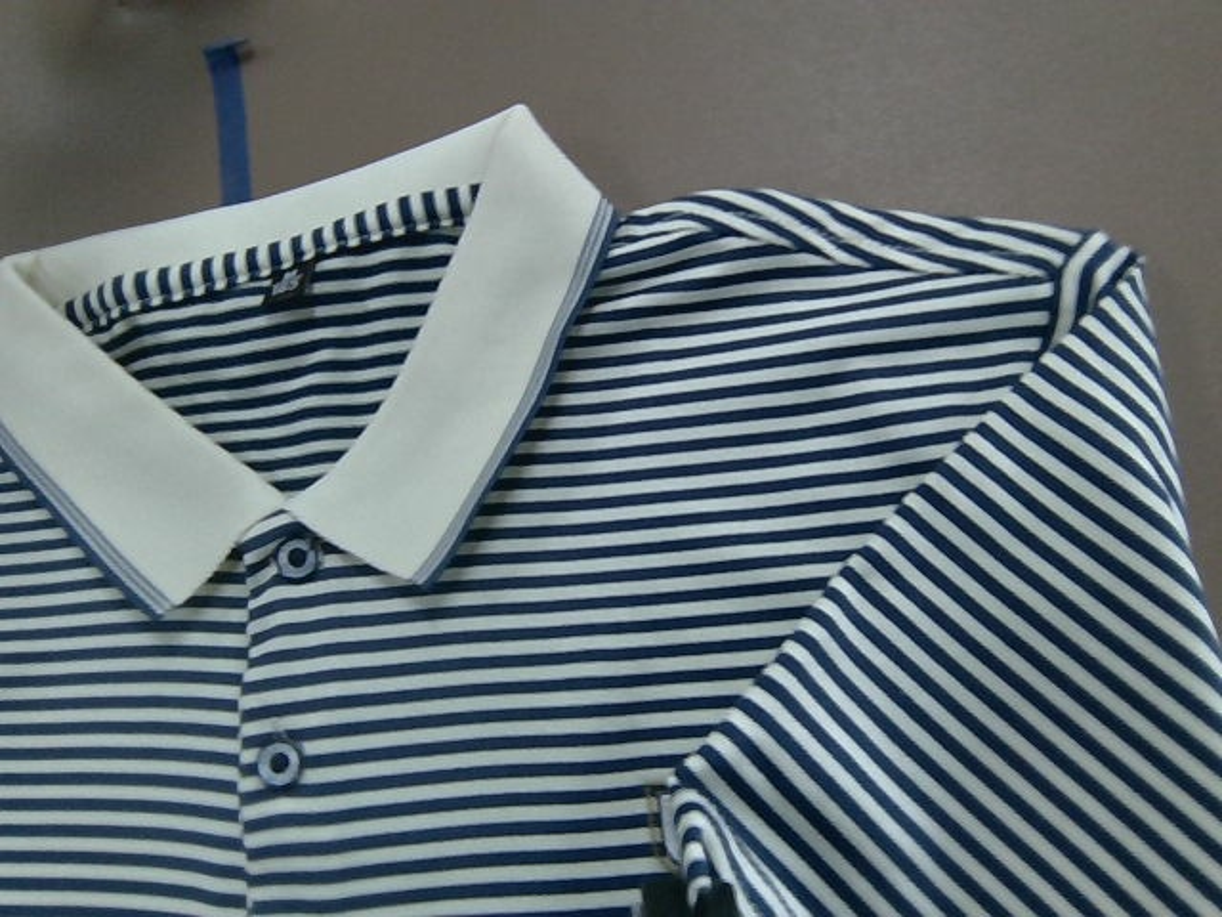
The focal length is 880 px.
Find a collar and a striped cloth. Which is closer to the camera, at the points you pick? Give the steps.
Collar: pixel (146, 491), depth ~ 23.4 cm
Striped cloth: pixel (816, 564), depth ~ 20.5 cm
Compare the depths: 20.5 < 23.4
Answer: striped cloth
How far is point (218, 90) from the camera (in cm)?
27.9
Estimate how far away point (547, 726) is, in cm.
20.6
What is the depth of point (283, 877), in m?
0.21
